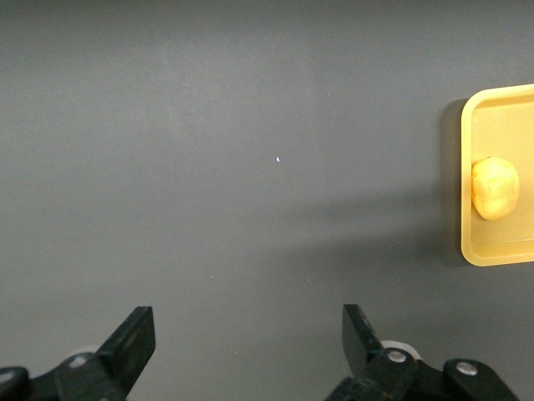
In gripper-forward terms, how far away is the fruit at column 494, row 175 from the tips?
11.7 in
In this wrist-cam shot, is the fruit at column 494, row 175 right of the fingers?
yes
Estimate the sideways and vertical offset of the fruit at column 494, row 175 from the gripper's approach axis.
right: 12.9 in; up: 3.0 in
